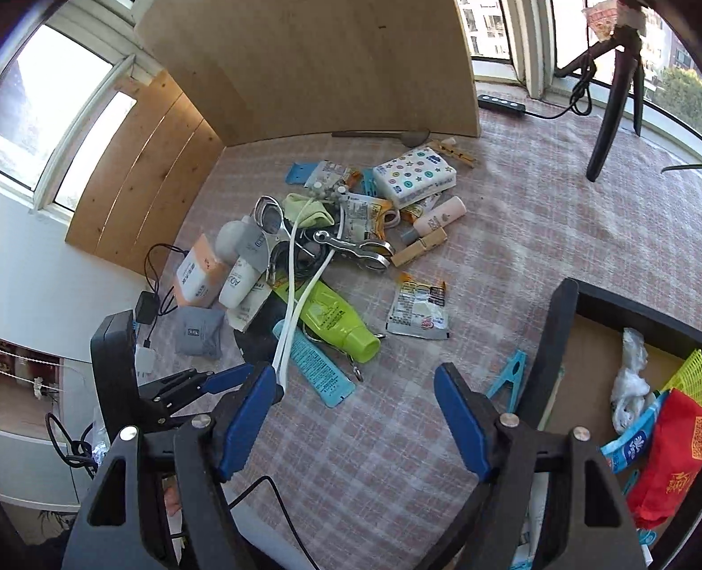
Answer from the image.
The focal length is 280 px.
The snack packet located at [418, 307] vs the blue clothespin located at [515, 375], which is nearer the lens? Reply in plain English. Weighing the snack packet located at [418, 307] against the blue clothespin located at [515, 375] for camera distance, the nearer is the blue clothespin.
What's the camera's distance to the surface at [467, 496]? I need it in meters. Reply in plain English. The surface at [467, 496] lies at roughly 0.176 meters from the camera.
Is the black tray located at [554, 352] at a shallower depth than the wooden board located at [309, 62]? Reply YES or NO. YES
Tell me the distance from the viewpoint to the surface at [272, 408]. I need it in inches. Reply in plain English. In this image, the depth of the surface at [272, 408] is roughly 11.5 inches.
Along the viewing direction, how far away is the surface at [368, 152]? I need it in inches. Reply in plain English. The distance from the camera to the surface at [368, 152] is 13.3 inches.
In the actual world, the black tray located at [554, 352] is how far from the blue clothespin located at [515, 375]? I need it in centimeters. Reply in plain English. The Euclidean distance from the black tray located at [554, 352] to the blue clothespin located at [515, 375] measures 4.7 centimeters.
